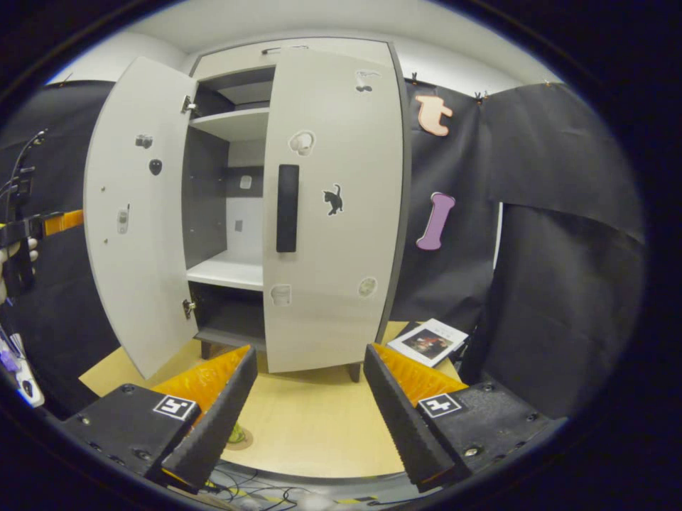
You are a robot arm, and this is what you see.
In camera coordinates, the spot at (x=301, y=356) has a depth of 48.3cm.
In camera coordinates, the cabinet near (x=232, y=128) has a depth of 47.0cm.
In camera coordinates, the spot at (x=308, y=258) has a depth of 41.0cm.
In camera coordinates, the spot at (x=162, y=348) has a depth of 35.7cm.
